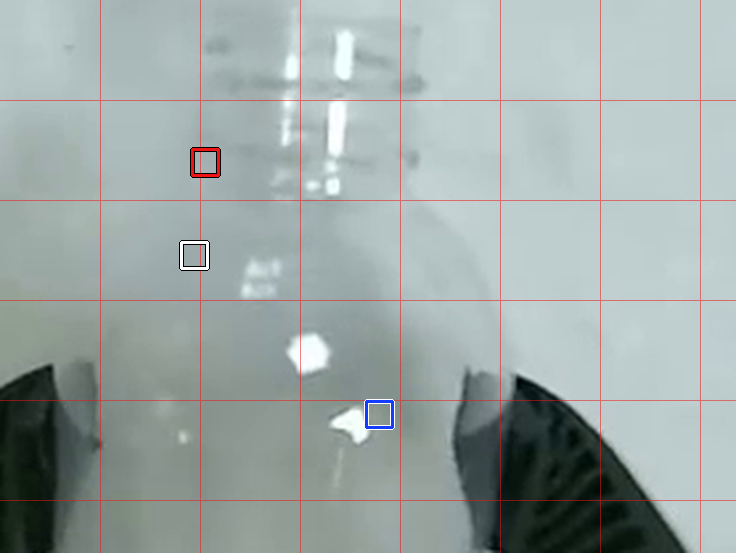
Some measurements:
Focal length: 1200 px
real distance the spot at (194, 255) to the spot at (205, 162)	1.0cm
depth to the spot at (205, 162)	12.7cm
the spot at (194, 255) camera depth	12.8cm
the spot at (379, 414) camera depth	13.1cm
